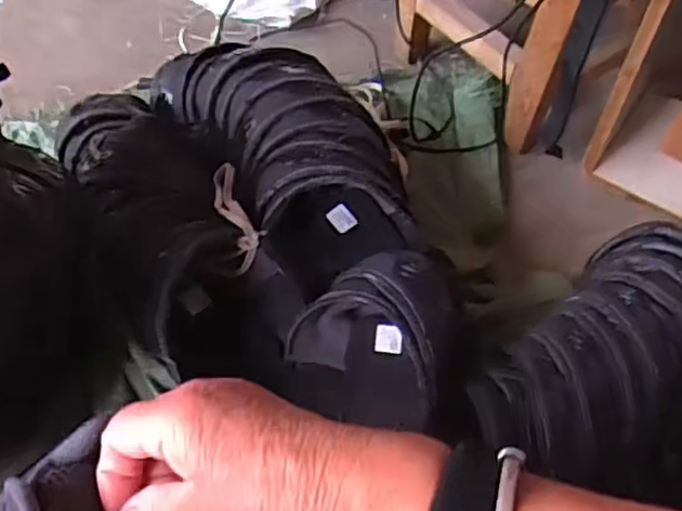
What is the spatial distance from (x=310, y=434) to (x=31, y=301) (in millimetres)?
416

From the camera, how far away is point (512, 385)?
67.5cm

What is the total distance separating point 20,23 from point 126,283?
633mm

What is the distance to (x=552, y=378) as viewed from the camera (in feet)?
2.20

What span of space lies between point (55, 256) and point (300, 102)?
0.31m

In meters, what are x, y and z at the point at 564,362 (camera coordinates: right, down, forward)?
(0.204, 0.098, 0.667)

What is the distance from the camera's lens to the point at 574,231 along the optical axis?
1.00m

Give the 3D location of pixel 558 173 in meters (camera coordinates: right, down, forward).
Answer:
(0.290, -0.109, 0.976)

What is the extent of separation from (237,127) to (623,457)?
1.707 ft

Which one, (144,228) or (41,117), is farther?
(41,117)

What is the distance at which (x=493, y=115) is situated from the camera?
1.04 meters

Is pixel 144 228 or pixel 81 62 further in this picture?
pixel 81 62

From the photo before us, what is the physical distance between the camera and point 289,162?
30.18 inches

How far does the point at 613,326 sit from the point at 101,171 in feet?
1.86

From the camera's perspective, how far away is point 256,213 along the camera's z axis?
0.75 meters

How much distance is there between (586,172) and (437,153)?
0.20m

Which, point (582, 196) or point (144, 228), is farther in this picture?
point (582, 196)

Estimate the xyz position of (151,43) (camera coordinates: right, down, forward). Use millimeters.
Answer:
(-299, -333, 1147)

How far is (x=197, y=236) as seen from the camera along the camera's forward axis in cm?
73.2

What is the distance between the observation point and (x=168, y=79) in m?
0.90

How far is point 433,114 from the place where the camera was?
1.06 meters

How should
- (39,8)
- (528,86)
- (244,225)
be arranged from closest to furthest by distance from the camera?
(244,225) → (528,86) → (39,8)

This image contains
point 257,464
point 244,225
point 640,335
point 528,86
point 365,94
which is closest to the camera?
point 257,464
